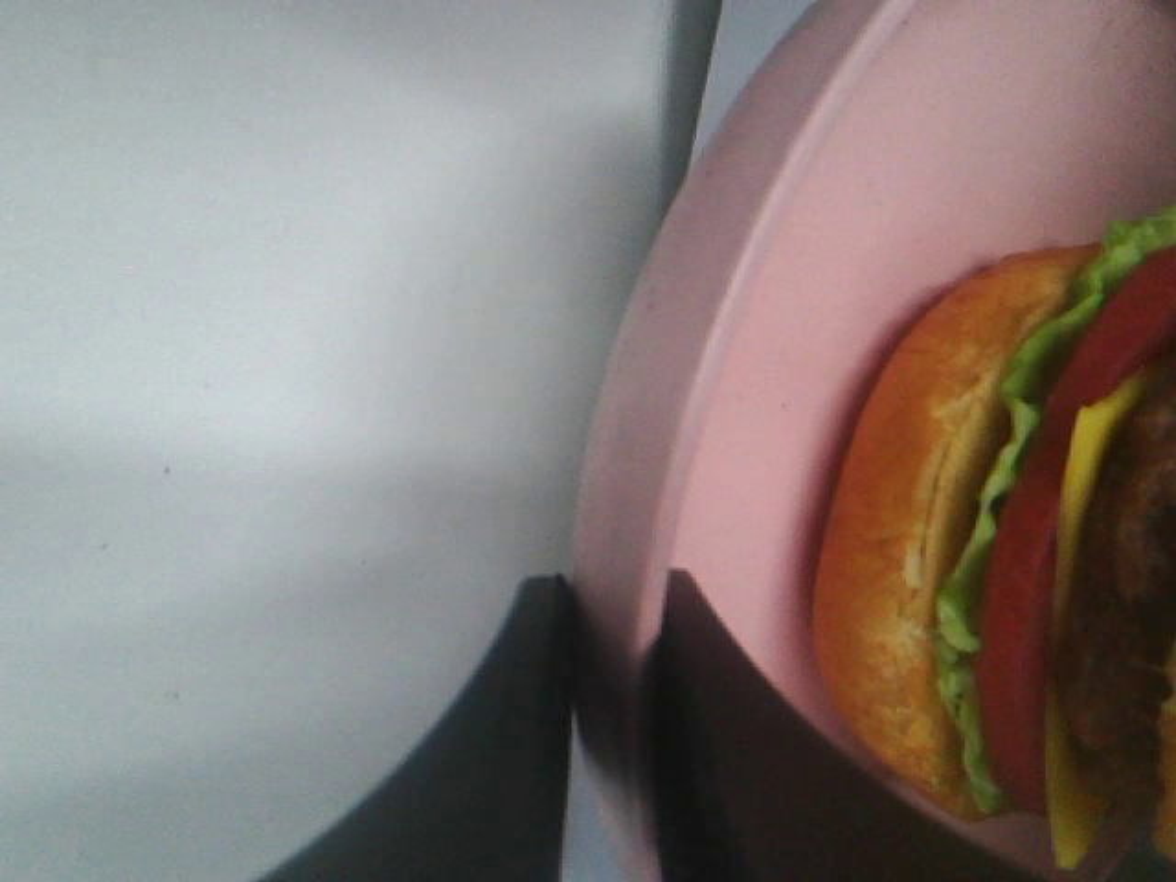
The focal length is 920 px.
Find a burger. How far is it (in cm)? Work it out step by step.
Pixel: (995, 598)
Edge pixels: (994, 263), (994, 813)
Span in pixels = 813 - 263 = 550 px
True span: about 9.3 cm
Distance = focal length * true span / span in pixels = 920 * 9.3 / 550 = 15.6 cm
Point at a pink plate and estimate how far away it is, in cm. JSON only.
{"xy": [912, 142], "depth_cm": 14.3}
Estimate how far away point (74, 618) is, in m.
0.16
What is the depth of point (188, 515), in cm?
17.2
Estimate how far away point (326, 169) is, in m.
0.18
